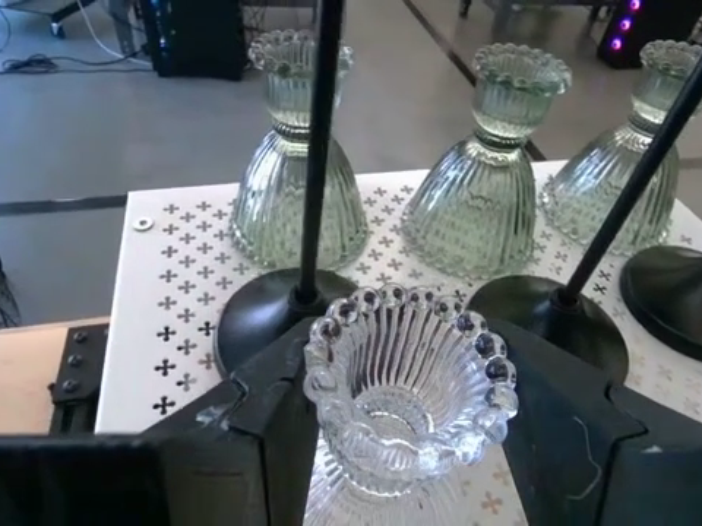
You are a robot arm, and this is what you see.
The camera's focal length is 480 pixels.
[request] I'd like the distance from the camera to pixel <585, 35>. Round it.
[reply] 3.49 m.
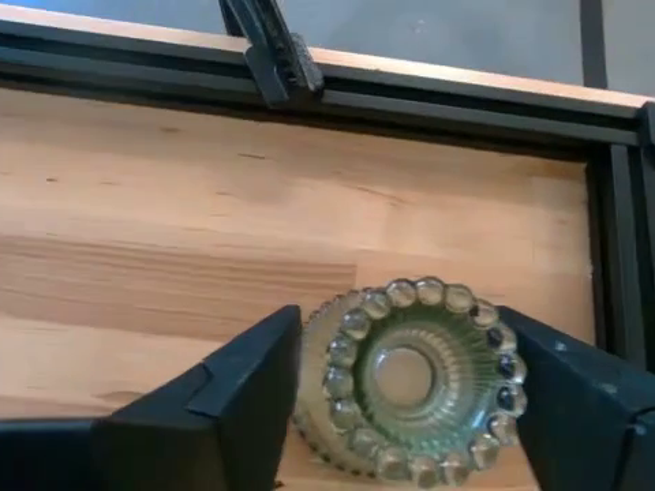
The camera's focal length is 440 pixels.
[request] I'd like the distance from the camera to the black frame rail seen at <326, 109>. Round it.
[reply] 0.19 m.
